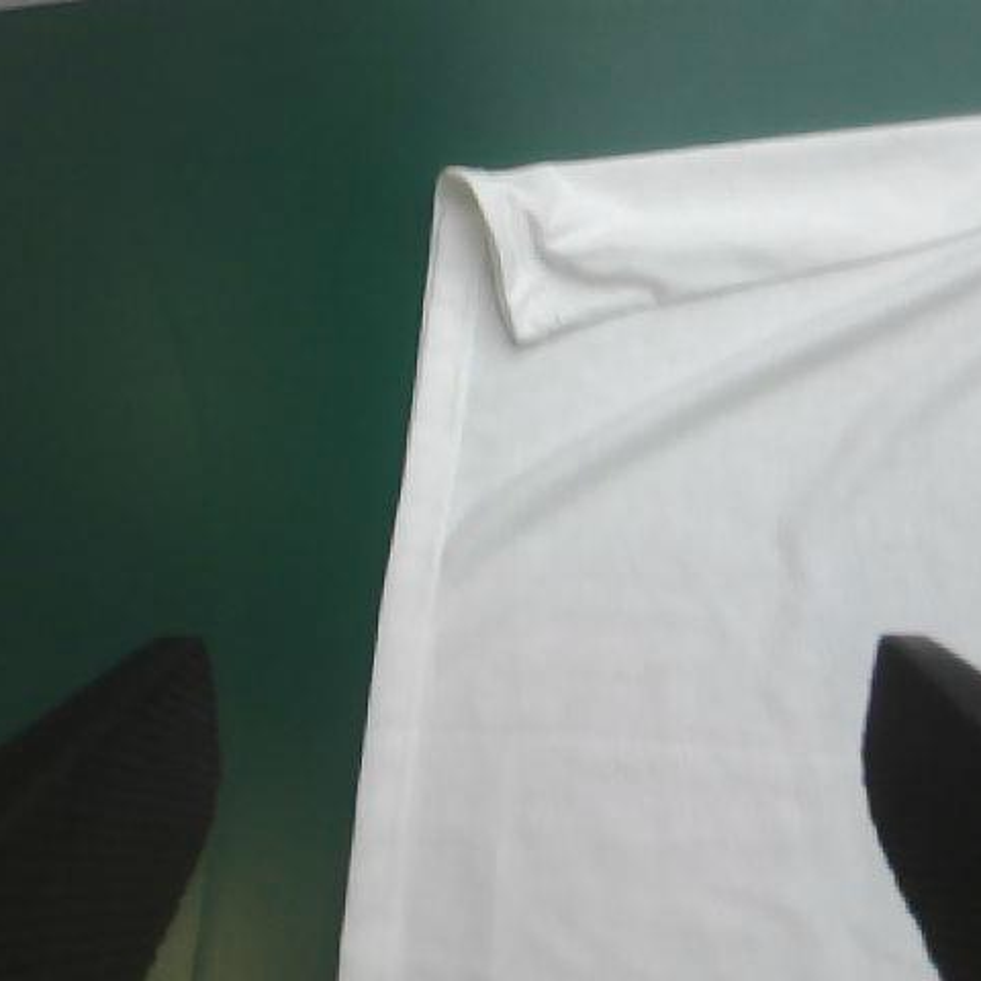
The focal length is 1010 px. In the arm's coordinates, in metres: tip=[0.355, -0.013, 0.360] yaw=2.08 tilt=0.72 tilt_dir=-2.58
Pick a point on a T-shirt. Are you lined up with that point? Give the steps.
T-shirt: pixel (771, 403)
Going straight down, the gripper lands at: (585, 779)
Error right in the picture ≈ 0.084 m
Error up in the picture ≈ 0.146 m
Picture right, in the arm's axes = (cos(yaw), sin(yaw)) = (cos(2.08), sin(2.08)) = (-0.487, 0.873)
Picture up, in the arm's axes = (-sin(yaw), cos(yaw)) = (-0.873, -0.487)
Move = error right × picture right + error up × picture up = 0.084 × (-0.487, 0.873) + 0.146 × (-0.873, -0.487) = (-0.168, 0.002) m
Target = tip + move = (0.355, -0.013) + (-0.168, 0.002) = (0.187, -0.011) m
Length of the move = √((-0.168)² + 0.002²) = 0.168 m
Lined up (within 0.02 m)? 0.168 ≥ 0.02, so no
